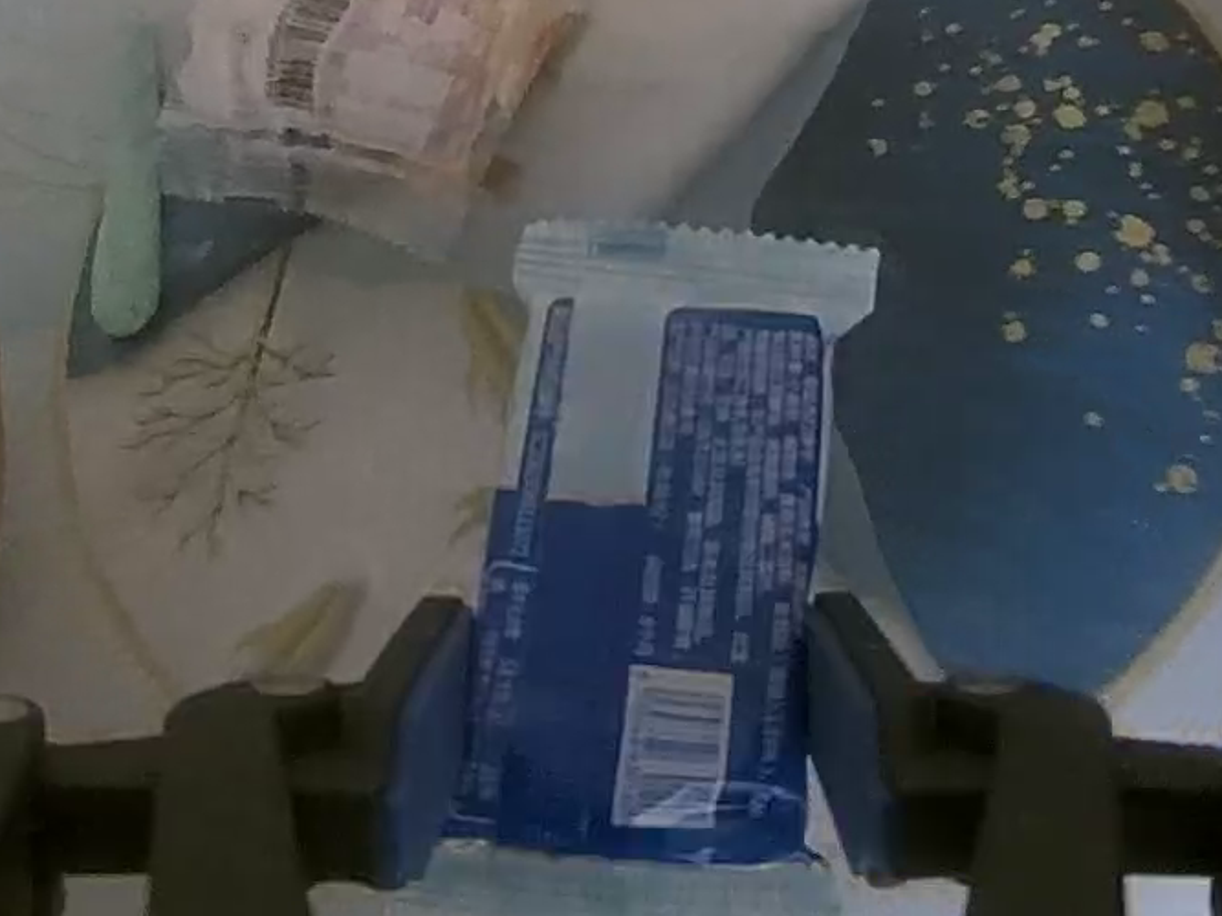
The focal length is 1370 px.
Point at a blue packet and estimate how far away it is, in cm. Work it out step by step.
Pixel: (636, 687)
Edges: (491, 524), (812, 561)
Size in pixels = sqrt((812 - 491)^2 + (561 - 524)^2) = 323 px
Real size ≈ 3.5 cm
Distance from the camera = focal length * real size / size in pixels = 1370 * 3.5 / 323 = 14.8 cm
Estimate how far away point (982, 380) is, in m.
0.233
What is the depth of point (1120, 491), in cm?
21.7
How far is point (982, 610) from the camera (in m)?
0.211
